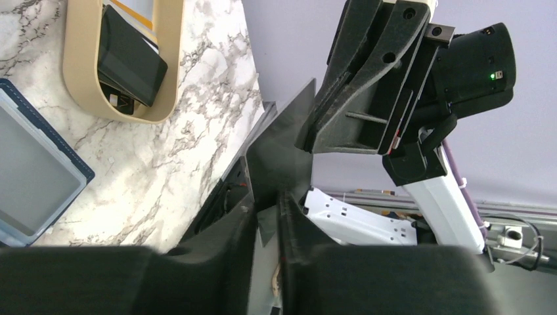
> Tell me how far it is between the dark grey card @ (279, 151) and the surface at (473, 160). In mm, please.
680
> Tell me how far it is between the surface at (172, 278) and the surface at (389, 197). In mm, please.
811
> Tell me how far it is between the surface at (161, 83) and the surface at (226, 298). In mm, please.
303
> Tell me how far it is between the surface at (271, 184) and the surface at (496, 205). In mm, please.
790
